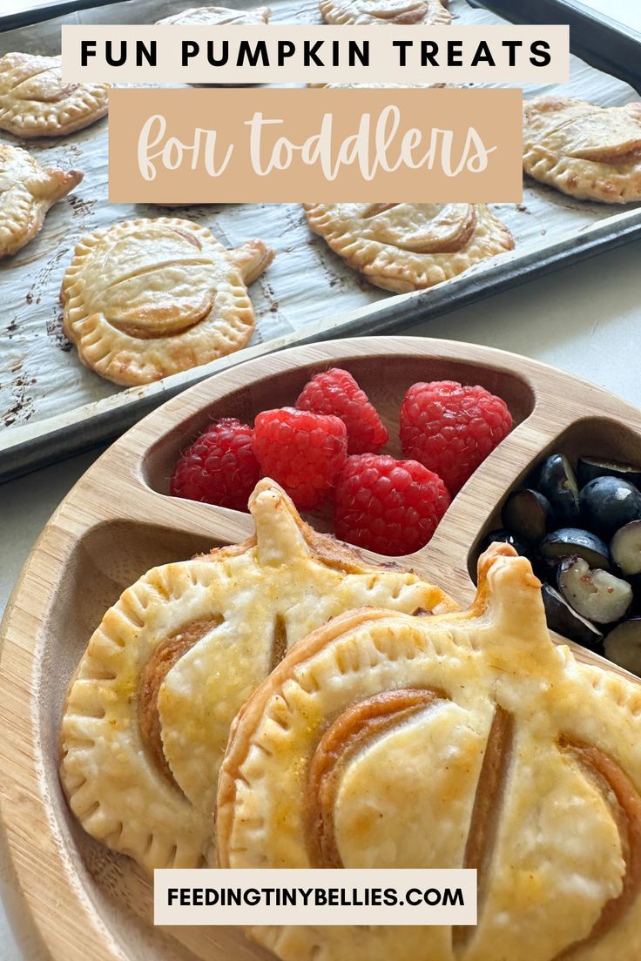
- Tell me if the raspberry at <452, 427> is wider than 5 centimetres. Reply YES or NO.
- NO
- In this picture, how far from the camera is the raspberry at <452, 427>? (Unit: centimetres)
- Maybe 26.3 centimetres.
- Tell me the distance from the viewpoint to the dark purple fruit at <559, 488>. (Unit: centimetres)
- About 25.4 centimetres.
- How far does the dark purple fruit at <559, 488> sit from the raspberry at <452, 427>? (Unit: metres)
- Approximately 0.026 metres.
